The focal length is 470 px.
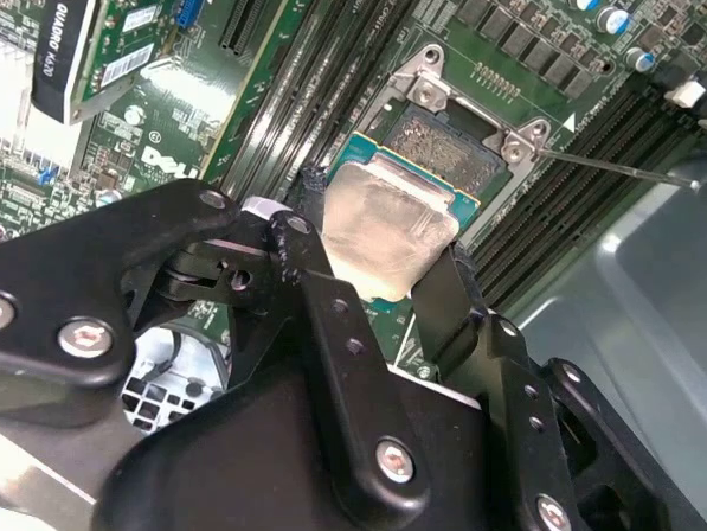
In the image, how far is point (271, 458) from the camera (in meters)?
0.06

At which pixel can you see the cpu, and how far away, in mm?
(391, 208), 140 mm

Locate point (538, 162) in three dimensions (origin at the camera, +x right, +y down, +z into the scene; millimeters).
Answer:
(81, -45, 206)

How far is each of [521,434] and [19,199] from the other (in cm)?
23.9

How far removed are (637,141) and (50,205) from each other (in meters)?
0.27

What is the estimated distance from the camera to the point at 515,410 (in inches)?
3.43

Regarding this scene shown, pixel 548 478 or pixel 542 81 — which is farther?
pixel 542 81

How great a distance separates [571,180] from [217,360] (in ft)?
0.64

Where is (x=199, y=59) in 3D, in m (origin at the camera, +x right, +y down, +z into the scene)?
(-0.060, -0.081, 0.181)

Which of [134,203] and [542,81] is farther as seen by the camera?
[542,81]

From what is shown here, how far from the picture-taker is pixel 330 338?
3.06 inches

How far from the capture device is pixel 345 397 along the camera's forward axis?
0.222 ft

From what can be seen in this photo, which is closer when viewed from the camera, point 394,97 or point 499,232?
point 394,97

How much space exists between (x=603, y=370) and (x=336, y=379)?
0.17m

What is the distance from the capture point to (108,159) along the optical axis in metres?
0.20

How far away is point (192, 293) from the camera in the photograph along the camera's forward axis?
0.326 ft

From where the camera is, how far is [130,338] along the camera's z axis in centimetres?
6.4

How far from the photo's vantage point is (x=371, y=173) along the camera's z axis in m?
0.13
